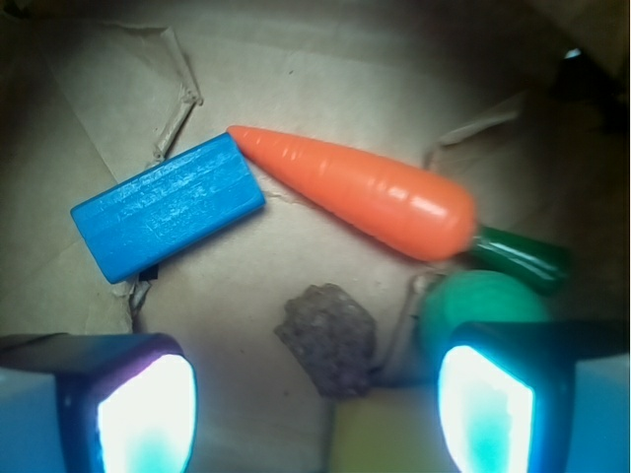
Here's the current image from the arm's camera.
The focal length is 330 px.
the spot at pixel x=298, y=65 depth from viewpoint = 134 mm.
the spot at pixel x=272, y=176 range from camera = 131 mm.
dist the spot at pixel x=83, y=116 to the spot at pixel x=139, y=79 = 29 mm.
